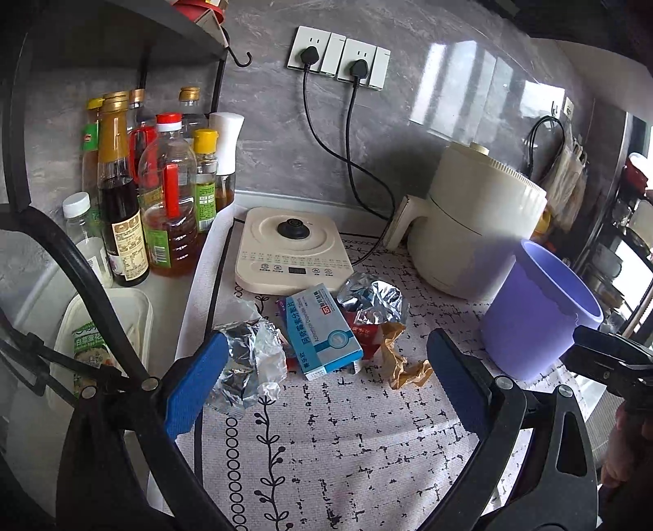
(1) Is the spot at [442, 303] nearer to the camera than the table at [346, 449], or the other way round? Use a full sentence.
Solution: Of the two, the table at [346, 449] and the spot at [442, 303], the one nearest the camera is the table at [346, 449].
(2) Of the spot at [365, 162] and the spot at [213, 297], which one is farther from the camera? Use a full sentence.
Solution: Comparing the spot at [365, 162] and the spot at [213, 297], the more distant object is the spot at [365, 162].
(3) Report the depth value at the spot at [260, 237]. Report lengths in inches. Use a full sentence.
Solution: In camera coordinates, the spot at [260, 237] has a depth of 15.4 in.
